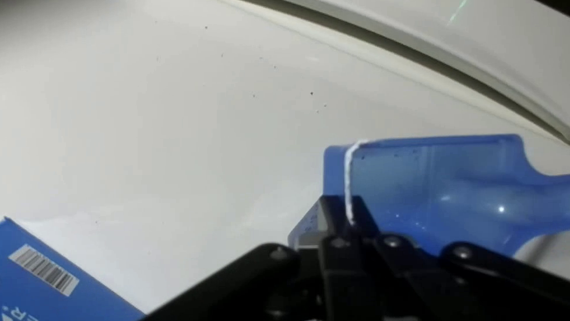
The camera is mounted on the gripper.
**Question:** Give me the range from the camera to the handle at [560, 199]. Roughly is fine.
**Answer:** 17 centimetres

**Question:** How far does the camera sit from the spot at [166, 212]? Roughly is fine.
**Answer:** 29 centimetres

**Question:** Next: depth of the spot at [353, 81] minus depth of the spot at [319, 246]. Roughly is fine.
**Answer:** 18 centimetres

**Question:** Which sits in front relative to the camera, the held cup at [432, 182] or the spot at [449, 12]?
**Answer:** The held cup at [432, 182]

**Question:** Does the spot at [18, 159] fall at a range of less than 10 centimetres from the camera? True or false?
**Answer:** False

**Question:** quick check: the spot at [219, 138] or the spot at [562, 100] closer to cam?
**Answer:** The spot at [219, 138]

**Question:** what's the real distance the spot at [562, 100] to the held cup at [432, 182]
Roughly is fine.
**Answer:** 24 centimetres

